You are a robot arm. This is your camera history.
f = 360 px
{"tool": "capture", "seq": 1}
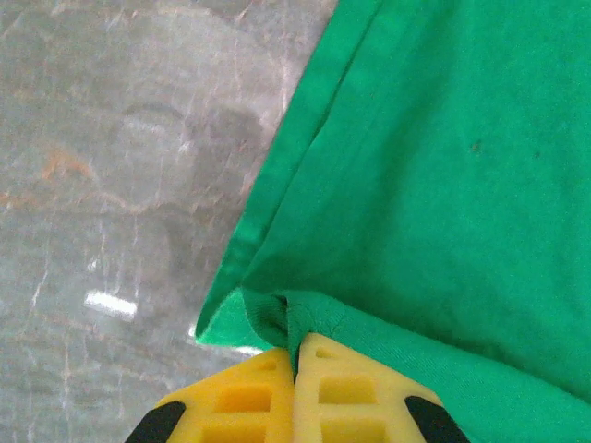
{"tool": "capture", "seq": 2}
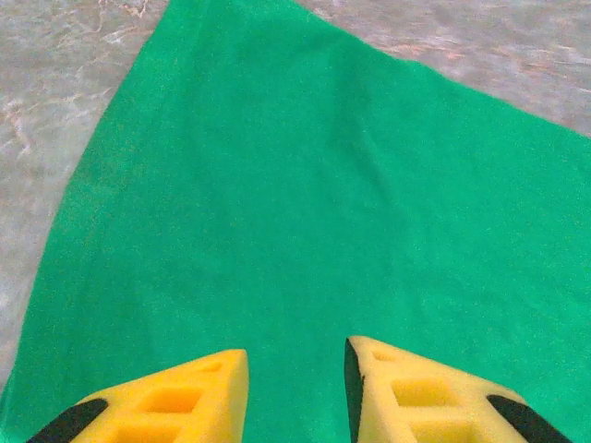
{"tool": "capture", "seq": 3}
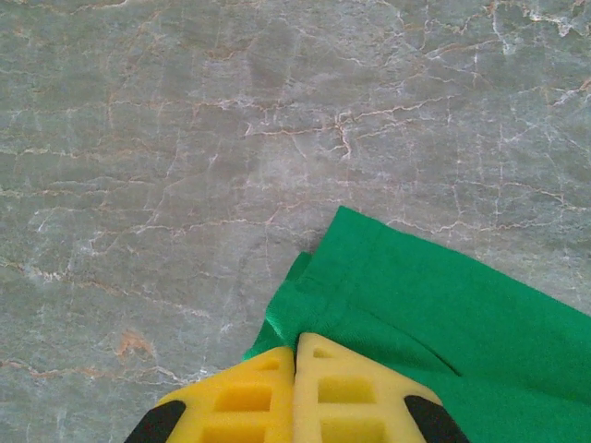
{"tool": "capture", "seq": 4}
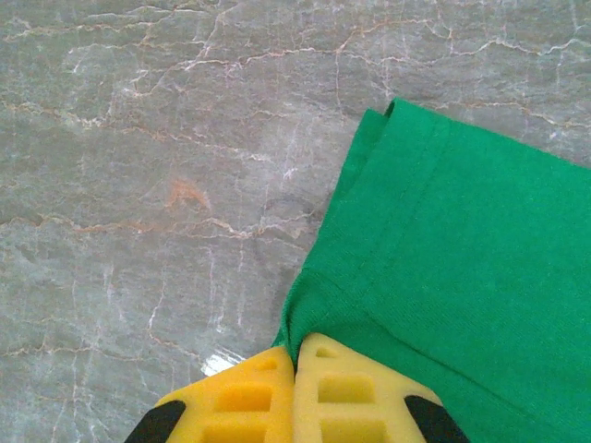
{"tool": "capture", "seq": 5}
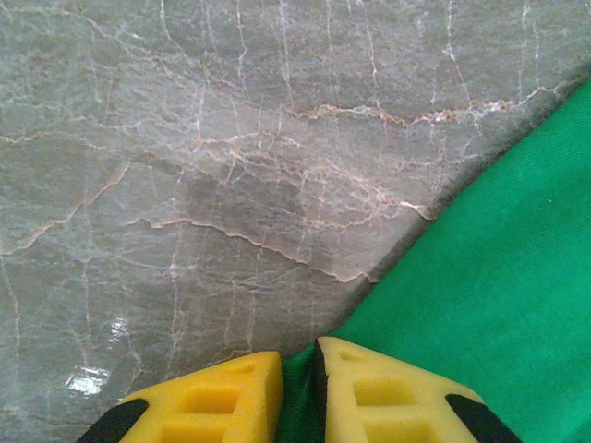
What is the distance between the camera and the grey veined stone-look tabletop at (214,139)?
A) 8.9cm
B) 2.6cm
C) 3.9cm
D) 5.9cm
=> A
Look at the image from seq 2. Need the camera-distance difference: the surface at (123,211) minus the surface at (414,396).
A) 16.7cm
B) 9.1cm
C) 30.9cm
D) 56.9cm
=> B
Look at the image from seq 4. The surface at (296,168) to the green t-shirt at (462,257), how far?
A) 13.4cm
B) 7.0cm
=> B
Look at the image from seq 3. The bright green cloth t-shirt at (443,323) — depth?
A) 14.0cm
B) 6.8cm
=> A
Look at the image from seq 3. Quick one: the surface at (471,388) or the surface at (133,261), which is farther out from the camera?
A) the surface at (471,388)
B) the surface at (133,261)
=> B
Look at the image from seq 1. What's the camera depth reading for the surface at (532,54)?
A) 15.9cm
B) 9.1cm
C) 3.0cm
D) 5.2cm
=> A
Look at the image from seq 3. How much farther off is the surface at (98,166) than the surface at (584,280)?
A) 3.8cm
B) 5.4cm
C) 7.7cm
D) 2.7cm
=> D
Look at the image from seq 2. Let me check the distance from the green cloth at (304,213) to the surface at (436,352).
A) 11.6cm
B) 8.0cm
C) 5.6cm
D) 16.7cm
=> A
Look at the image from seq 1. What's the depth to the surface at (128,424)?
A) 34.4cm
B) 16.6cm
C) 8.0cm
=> B
